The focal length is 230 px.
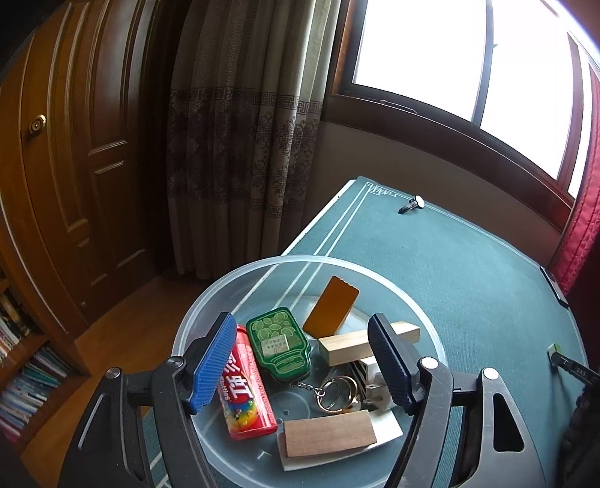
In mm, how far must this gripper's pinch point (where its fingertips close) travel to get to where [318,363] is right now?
81

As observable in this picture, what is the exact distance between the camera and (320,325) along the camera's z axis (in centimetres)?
20.5

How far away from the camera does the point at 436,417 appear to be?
0.045 meters

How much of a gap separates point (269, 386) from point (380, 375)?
8.7cm

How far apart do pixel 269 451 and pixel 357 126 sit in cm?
85.6

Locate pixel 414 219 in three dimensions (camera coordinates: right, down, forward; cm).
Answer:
(24.6, -7.4, 44.8)

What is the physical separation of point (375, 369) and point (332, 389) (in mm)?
37

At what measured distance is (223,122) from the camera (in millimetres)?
669

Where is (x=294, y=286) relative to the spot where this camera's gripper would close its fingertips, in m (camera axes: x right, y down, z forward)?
(-0.006, 0.001, 0.122)

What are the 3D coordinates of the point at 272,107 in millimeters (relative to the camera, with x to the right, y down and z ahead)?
(-92, -481, 648)

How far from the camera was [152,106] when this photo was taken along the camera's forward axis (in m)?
0.674

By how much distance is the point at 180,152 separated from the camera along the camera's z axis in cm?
74.3

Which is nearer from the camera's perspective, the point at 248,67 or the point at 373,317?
the point at 373,317

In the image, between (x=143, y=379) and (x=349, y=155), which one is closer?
(x=143, y=379)

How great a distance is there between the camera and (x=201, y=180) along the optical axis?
80.5 centimetres

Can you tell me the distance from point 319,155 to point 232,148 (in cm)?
32.8

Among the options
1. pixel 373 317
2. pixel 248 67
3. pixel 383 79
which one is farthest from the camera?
pixel 383 79

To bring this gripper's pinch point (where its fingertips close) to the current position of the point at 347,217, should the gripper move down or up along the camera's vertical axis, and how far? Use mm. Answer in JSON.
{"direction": "up", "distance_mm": 101}

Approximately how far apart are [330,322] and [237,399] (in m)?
0.108

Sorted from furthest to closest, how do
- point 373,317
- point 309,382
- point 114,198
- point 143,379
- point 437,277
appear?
point 114,198, point 437,277, point 309,382, point 373,317, point 143,379

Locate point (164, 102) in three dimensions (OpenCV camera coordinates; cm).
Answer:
(-58.7, -65.5, 70.6)

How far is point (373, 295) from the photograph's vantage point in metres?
0.234

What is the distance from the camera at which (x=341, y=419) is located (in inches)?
4.87

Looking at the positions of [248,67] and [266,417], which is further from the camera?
[248,67]

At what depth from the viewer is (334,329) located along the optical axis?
20.0 centimetres

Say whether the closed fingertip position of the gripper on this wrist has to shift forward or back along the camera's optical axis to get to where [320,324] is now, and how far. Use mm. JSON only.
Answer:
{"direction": "forward", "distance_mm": 74}

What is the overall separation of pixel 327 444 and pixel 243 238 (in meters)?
0.932
